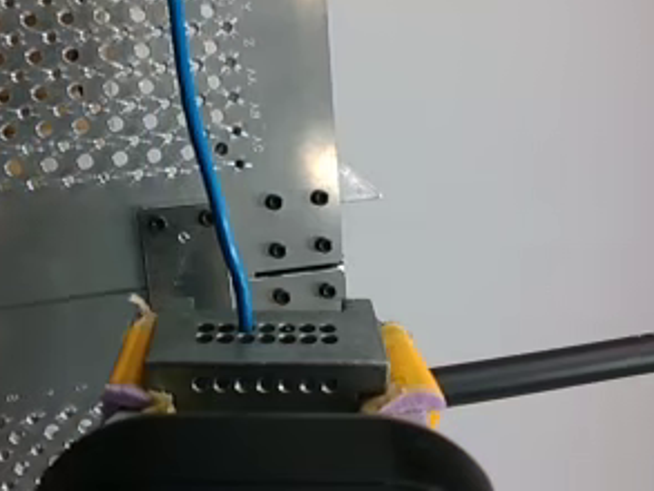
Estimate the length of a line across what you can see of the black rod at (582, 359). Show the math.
True span: about 2.9 cm
Endpoints: (580, 344), (587, 383)
Span in the image = sqrt((587 - 580)^2 + (383 - 344)^2) = 40 px
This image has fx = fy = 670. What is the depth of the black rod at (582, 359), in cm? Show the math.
Depth = focal length * true span / span in the image = 670 * 2.9 / 40 = 48.6 cm
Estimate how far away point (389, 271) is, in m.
0.455
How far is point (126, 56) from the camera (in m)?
0.387
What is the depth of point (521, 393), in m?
0.491
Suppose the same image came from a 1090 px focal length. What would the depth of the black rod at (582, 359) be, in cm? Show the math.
Depth = focal length * true span / span in the image = 1090 * 2.9 / 40 = 79.0 cm
